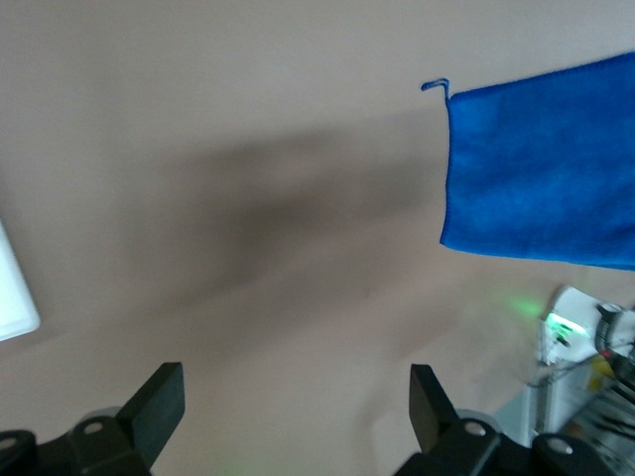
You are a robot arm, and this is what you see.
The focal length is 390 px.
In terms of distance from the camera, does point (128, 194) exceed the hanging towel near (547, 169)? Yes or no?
yes

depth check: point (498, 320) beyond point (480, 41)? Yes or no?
yes

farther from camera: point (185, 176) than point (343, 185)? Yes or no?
no

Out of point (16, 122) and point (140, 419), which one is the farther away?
point (16, 122)

